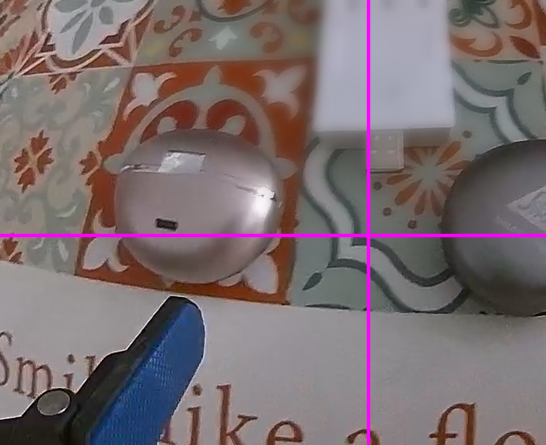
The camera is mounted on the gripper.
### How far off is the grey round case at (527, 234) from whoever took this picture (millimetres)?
Approximately 121 mm.

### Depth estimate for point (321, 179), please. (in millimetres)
Approximately 175 mm.

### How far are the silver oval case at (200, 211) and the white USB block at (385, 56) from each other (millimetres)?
Approximately 85 mm.

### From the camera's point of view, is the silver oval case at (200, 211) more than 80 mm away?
Yes.

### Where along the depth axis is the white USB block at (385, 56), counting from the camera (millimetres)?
Approximately 164 mm.

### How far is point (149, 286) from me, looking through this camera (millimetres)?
Approximately 181 mm.

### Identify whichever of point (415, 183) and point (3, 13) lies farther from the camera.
Point (3, 13).

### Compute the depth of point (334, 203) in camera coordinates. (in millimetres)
Approximately 170 mm.

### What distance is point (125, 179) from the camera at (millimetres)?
Approximately 166 mm.

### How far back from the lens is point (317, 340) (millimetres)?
Approximately 158 mm.

